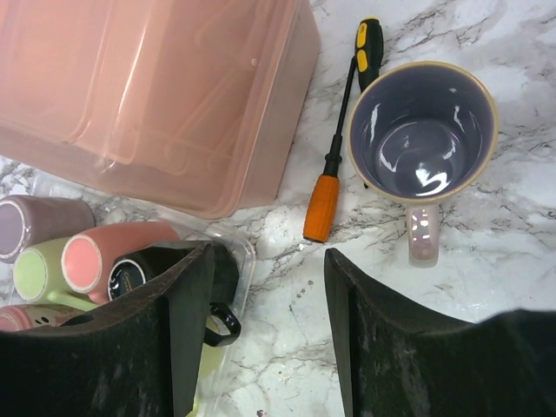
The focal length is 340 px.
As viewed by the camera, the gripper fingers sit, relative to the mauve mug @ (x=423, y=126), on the left.
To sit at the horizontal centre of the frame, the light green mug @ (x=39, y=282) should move right.
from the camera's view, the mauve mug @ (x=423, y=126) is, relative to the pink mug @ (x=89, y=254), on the right.
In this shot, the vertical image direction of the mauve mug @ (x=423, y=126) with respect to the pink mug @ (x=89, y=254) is up.
